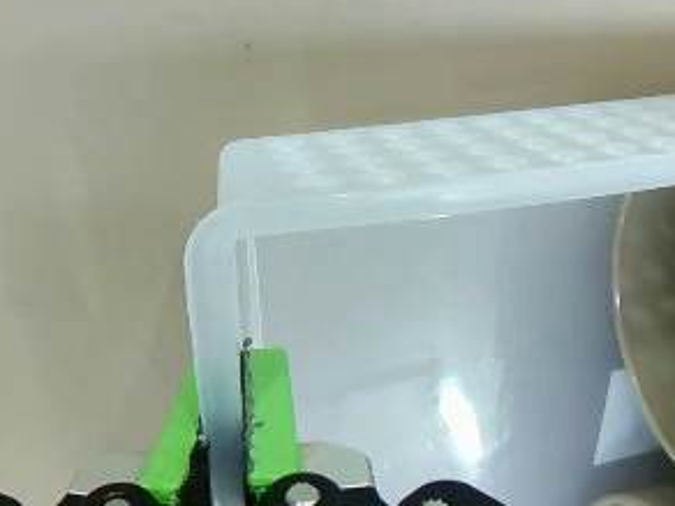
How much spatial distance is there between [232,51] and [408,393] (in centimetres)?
10.7

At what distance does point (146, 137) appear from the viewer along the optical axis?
0.684 feet

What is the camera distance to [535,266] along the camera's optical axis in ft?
0.74

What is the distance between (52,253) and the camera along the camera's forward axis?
0.717ft

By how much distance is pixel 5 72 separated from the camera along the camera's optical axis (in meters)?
0.20

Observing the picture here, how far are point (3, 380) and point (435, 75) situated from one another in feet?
0.50

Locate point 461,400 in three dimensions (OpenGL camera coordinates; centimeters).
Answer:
(3.6, -4.3, -24.0)

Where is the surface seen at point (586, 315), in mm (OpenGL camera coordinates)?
(71, -19, -233)

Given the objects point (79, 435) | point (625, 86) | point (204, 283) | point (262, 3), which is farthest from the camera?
point (79, 435)

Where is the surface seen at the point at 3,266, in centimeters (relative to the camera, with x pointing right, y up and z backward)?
(-9.1, -0.5, -21.8)

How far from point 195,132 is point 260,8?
36 mm

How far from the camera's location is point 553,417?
0.24 meters

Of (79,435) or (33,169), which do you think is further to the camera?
(79,435)

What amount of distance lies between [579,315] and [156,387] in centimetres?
12.3

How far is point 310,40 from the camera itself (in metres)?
0.20

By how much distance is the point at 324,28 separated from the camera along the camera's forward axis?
0.20 meters

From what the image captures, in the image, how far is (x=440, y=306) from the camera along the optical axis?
22.7 cm

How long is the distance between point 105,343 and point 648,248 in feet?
0.50

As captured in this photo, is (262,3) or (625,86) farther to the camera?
(625,86)

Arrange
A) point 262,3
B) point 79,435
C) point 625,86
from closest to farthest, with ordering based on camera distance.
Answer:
1. point 262,3
2. point 625,86
3. point 79,435

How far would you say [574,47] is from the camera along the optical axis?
0.21 metres

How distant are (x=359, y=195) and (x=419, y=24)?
3.71 inches

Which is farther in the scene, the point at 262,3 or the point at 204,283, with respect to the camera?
the point at 262,3
